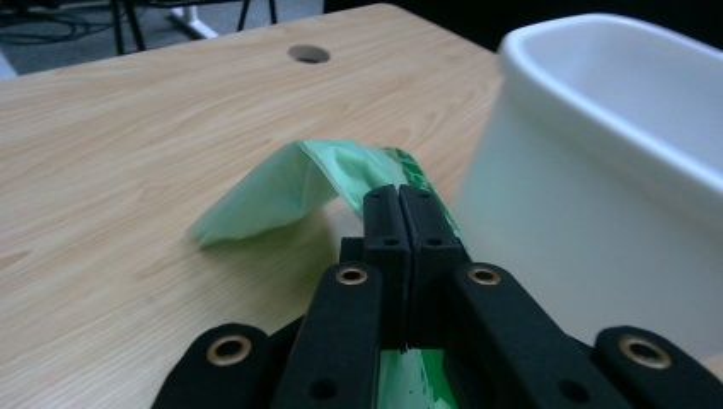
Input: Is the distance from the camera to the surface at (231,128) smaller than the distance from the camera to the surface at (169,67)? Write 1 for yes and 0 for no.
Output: 1
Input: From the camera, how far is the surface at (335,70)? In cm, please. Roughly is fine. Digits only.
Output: 42
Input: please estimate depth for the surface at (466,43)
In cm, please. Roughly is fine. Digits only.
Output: 55
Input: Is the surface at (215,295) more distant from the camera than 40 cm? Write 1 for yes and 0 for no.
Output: 0
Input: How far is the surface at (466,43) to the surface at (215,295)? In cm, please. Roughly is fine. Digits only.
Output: 51
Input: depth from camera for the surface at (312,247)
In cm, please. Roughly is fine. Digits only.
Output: 25
